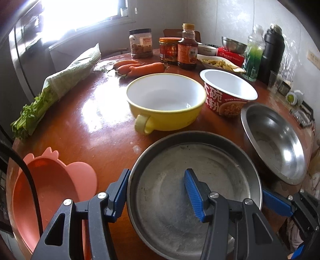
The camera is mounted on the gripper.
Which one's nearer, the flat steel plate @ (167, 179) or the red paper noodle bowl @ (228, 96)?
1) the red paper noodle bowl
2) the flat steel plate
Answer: 2
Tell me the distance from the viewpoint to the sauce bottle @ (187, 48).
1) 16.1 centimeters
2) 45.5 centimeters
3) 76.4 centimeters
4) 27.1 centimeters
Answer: 4
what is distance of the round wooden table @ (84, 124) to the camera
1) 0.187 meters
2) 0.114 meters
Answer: 1
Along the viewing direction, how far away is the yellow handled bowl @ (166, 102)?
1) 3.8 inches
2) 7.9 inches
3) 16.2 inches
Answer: 2
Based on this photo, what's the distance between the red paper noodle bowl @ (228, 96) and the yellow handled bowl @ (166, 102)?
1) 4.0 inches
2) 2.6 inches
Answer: 1
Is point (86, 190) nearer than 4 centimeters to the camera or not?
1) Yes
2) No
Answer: 2
